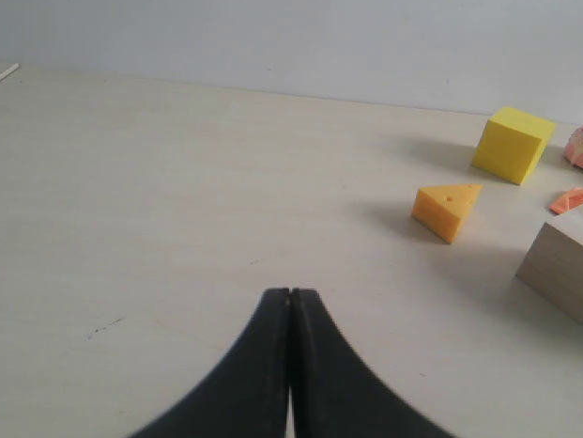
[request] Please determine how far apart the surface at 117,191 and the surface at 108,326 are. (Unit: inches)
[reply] 6.4
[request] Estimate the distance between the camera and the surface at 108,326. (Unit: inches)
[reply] 12.6
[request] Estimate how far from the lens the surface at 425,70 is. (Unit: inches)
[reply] 25.3
